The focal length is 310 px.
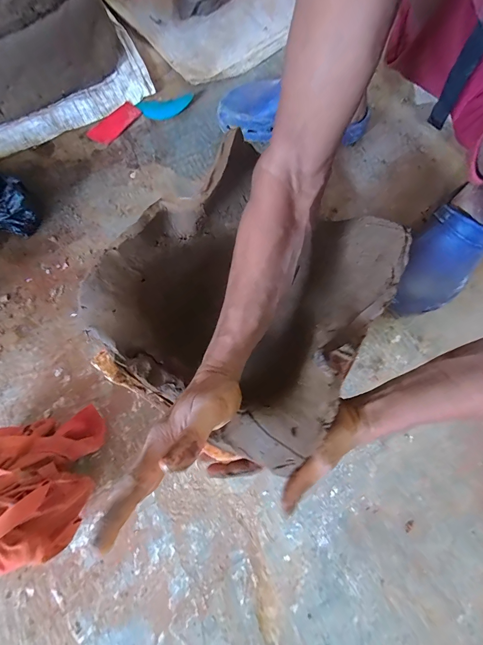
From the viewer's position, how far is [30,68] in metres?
0.544

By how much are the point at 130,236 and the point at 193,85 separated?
473mm

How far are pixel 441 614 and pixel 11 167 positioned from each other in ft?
3.237

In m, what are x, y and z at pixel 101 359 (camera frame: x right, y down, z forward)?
(-0.157, 0.041, 0.354)

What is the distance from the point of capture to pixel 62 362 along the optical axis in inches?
19.89

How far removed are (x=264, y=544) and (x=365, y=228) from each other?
0.453m

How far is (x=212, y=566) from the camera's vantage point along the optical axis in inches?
17.11

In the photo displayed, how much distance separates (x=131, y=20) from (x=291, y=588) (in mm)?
1071

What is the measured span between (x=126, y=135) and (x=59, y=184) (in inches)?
6.30

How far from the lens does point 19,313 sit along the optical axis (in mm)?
526

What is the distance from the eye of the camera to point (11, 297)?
1.751ft

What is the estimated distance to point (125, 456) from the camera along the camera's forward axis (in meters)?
0.467

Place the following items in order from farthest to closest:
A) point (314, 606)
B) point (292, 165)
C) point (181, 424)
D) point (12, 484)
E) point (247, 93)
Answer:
point (247, 93)
point (314, 606)
point (12, 484)
point (292, 165)
point (181, 424)

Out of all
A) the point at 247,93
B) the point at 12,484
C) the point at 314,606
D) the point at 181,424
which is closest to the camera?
the point at 181,424

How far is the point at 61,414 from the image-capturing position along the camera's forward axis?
48.0 centimetres

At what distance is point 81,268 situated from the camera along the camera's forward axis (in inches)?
21.47

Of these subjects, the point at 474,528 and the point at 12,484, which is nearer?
the point at 12,484

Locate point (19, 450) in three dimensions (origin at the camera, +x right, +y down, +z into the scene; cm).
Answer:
(-25.8, 14.9, 36.6)

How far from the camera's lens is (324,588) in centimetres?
43.1

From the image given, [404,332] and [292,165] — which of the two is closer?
[292,165]

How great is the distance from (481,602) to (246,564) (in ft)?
1.042

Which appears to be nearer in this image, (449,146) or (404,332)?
(404,332)

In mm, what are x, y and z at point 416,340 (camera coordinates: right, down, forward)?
(285, 30, 511)
